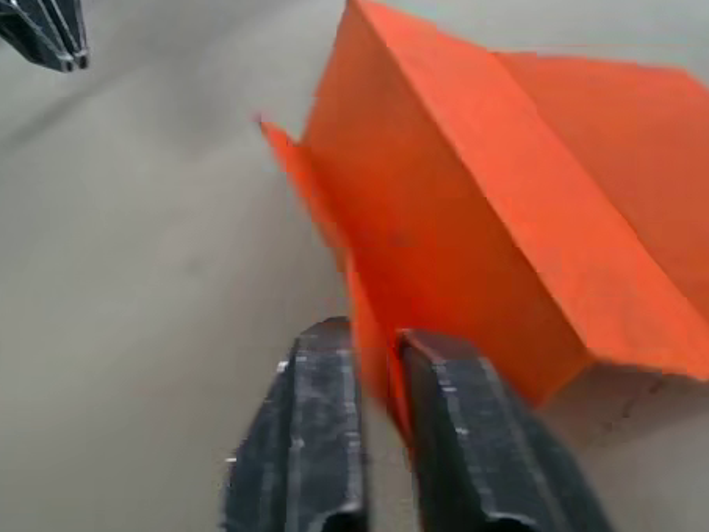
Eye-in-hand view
real distance the paper airplane near (493,210) to the spot at (460,146) ... 16 millimeters
lens-to-paper airplane near (493,210) distance ... 104 millimeters
3D distance between the spot at (399,366) and the spot at (518,310) ... 22 millimeters
true distance the spot at (706,437) to the spot at (650,493) ... 15 millimeters
distance from camera to the spot at (706,437) ... 109 millimeters
